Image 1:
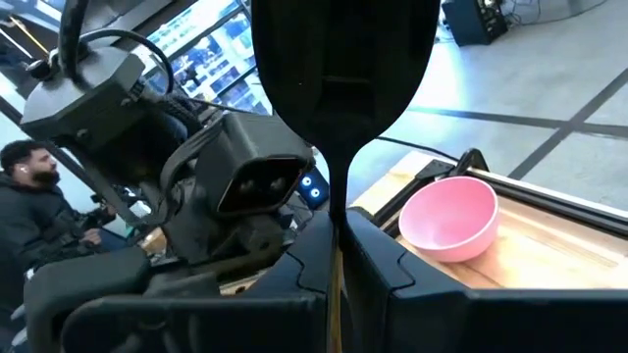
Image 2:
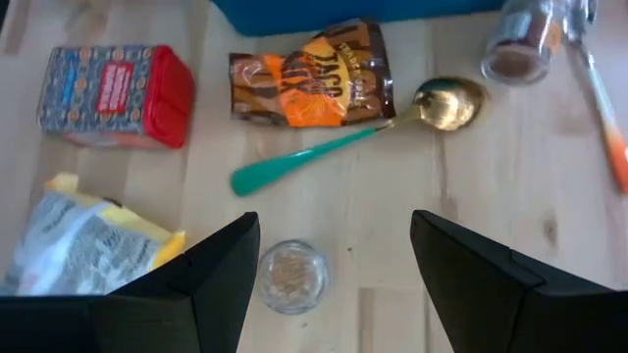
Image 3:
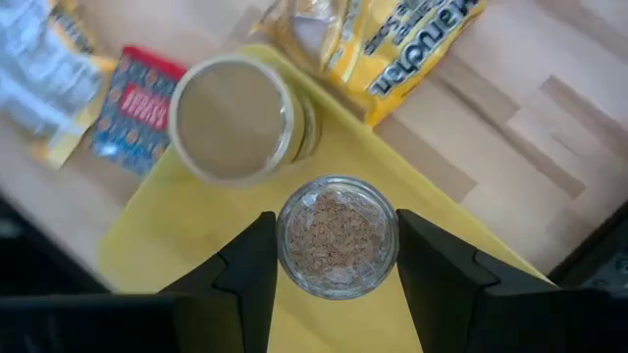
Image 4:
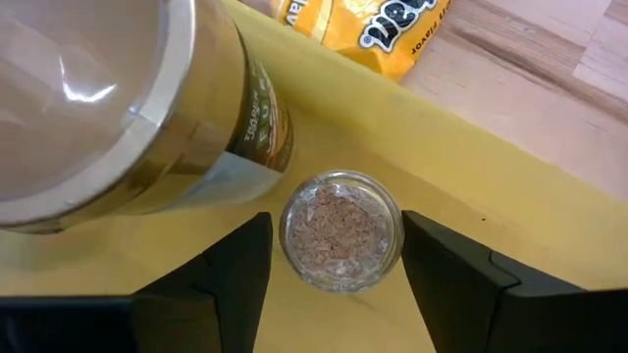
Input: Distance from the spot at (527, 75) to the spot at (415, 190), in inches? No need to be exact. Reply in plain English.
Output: Roughly 3 in.
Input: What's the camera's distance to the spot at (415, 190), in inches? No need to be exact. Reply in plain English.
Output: The spot at (415, 190) sits about 6 in away.
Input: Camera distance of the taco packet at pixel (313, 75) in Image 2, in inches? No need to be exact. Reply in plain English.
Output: Approximately 9 in.
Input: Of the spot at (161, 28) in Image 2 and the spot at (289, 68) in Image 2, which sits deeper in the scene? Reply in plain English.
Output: The spot at (161, 28) in Image 2 is further away.
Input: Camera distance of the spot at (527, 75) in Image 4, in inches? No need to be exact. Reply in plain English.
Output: It's 6 in away.
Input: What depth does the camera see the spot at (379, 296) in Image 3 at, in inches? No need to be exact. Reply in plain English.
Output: Somewhere near 10 in.
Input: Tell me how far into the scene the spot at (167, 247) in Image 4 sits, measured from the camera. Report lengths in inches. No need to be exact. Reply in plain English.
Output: About 6 in.
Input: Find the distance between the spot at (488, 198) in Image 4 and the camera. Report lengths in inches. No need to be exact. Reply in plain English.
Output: Looks like 6 in.
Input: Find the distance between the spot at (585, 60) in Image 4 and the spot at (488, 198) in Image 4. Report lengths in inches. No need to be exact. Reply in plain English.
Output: Best guess: 3 in.
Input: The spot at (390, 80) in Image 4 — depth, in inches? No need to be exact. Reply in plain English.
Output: Roughly 5 in.
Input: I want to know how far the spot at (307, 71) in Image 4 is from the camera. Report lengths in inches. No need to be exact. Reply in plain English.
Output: 6 in from the camera.
